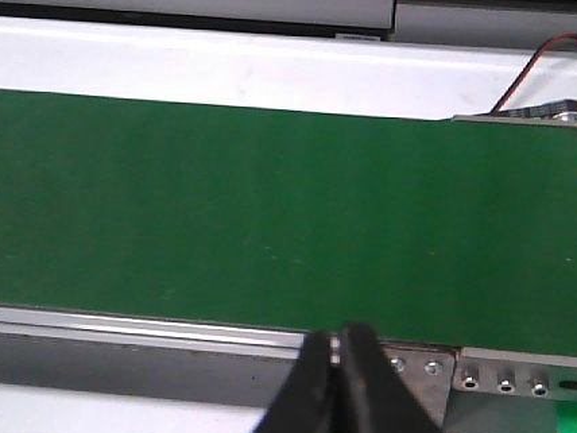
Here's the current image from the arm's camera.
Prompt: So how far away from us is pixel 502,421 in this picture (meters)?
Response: 0.324

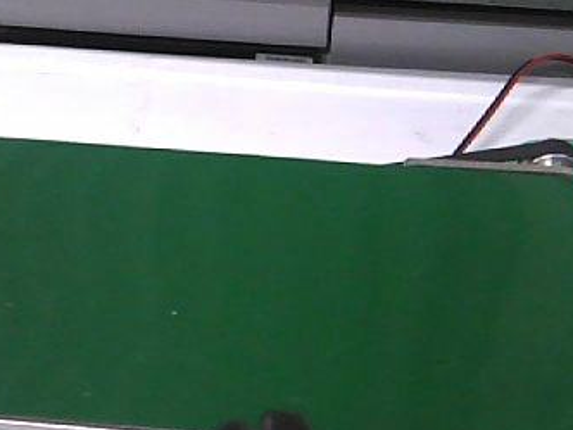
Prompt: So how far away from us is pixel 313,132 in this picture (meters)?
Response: 0.511

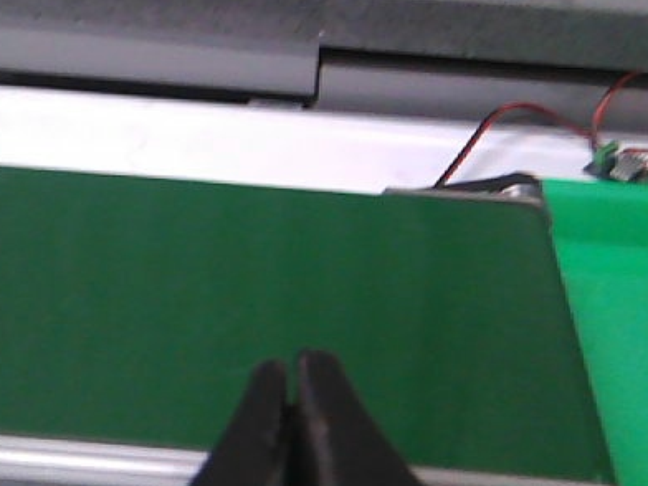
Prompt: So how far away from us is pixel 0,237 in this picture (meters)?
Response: 0.350

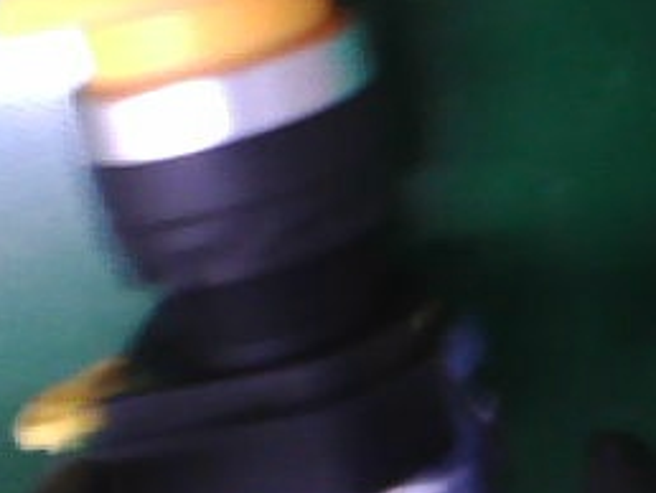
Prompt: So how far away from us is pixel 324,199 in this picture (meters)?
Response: 0.112

